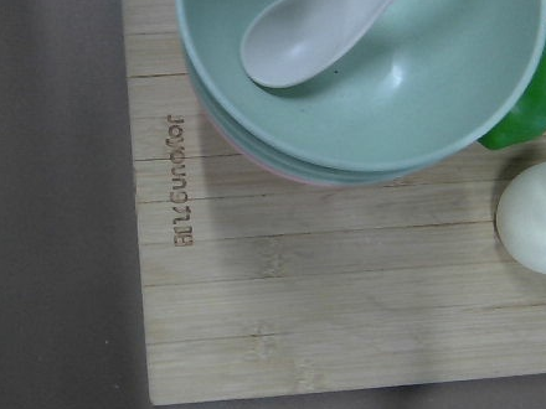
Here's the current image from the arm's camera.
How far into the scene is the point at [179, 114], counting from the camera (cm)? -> It's about 30.4 cm away.
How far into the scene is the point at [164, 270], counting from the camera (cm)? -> It's about 30.4 cm away.
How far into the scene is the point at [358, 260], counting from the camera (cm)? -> It's about 31.5 cm away.
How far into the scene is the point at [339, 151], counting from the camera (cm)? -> It's about 23.1 cm away.
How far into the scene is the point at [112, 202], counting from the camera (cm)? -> It's about 31.7 cm away.
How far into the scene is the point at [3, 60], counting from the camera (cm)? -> It's about 31.0 cm away.
